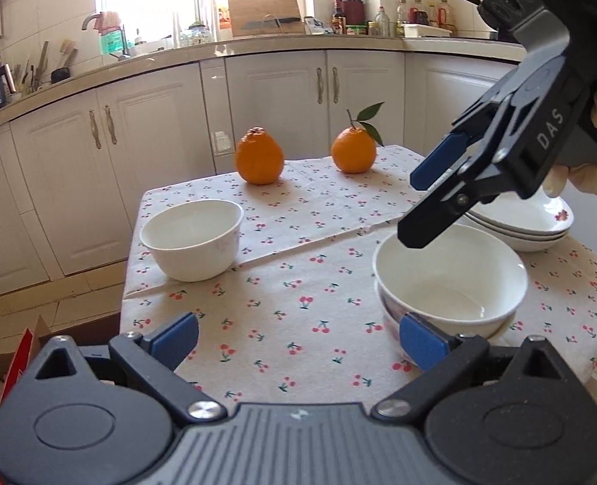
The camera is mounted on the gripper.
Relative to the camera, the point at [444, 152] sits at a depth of 22.0 cm.
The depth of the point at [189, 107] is 100.7 cm.
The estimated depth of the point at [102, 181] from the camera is 100.4 cm.
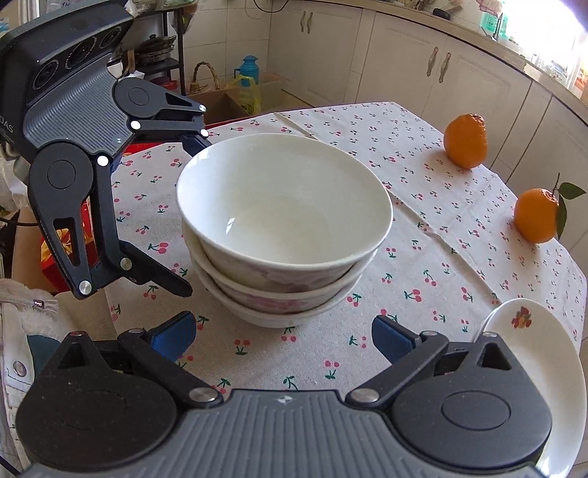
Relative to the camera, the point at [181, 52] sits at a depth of 102.0 cm.
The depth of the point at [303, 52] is 133.3 cm.
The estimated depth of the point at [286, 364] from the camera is 17.0 cm.
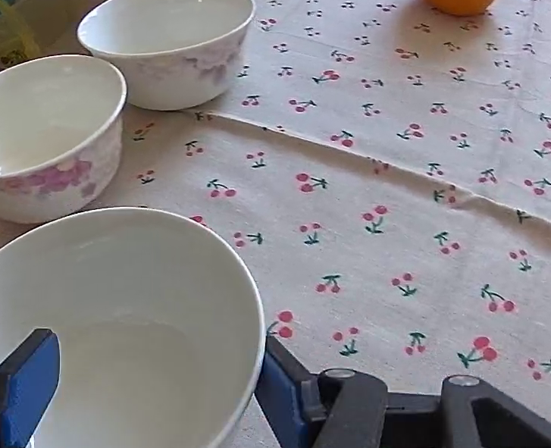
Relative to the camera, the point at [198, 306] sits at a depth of 16.5 cm.
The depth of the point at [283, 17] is 43.5 cm.
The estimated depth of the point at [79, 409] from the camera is 16.1 cm.
